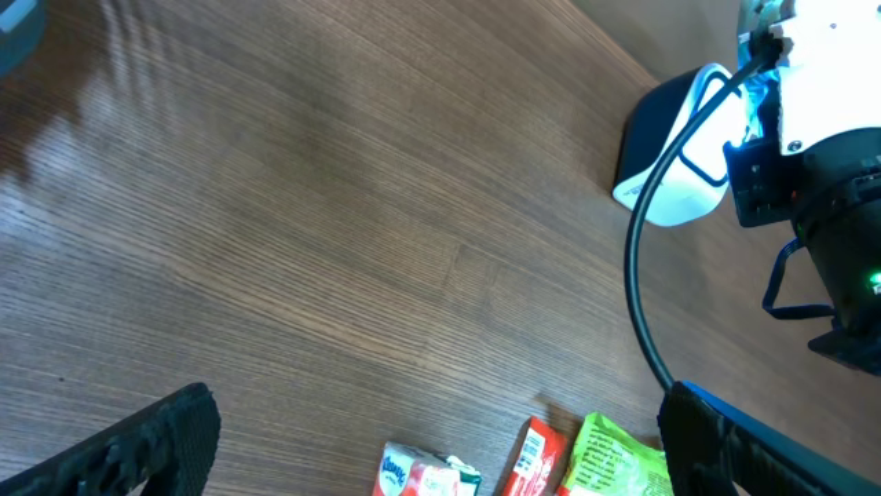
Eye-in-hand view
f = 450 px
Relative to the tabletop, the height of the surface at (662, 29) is 37 mm.
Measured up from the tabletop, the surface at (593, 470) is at 21 mm.
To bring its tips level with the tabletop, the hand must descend 192 mm.
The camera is 280 mm above the tabletop.
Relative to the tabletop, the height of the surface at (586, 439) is 19 mm.
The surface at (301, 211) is 0 mm above the tabletop.
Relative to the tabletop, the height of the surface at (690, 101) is 77 mm.
